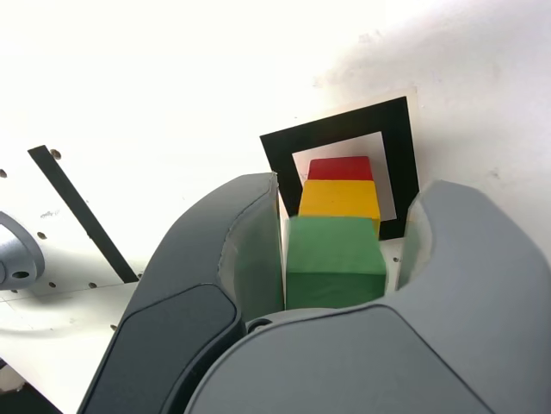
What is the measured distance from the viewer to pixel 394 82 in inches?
7.97

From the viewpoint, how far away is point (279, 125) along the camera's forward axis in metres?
0.23

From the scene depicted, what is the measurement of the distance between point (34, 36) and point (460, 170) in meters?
0.30

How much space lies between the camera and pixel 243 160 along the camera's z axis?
0.809 ft

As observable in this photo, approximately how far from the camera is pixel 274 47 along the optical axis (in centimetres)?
20.3

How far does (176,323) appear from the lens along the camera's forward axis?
6.9 cm

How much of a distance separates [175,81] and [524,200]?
0.25 metres

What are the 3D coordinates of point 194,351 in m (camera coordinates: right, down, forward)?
(-0.015, 0.027, 0.064)

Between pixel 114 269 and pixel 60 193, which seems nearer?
pixel 60 193

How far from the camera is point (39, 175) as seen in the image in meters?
0.28

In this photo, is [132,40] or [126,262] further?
[126,262]

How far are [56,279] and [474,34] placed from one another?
420 mm

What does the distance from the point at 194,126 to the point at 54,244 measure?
205mm

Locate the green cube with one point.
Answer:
[333,251]

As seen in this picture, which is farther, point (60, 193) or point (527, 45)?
point (60, 193)

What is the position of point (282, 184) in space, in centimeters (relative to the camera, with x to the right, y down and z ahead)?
(0.7, -1.7, 25.2)

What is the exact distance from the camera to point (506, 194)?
8.95 inches

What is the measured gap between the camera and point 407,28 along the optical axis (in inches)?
7.36
